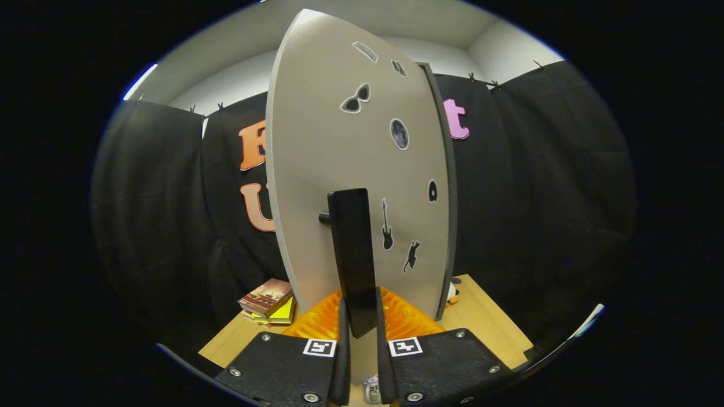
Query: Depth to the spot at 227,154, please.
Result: 796 mm.
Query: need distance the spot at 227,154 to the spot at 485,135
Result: 1314 mm.
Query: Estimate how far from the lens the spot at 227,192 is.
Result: 826 mm.
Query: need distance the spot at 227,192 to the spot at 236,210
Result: 131 mm.
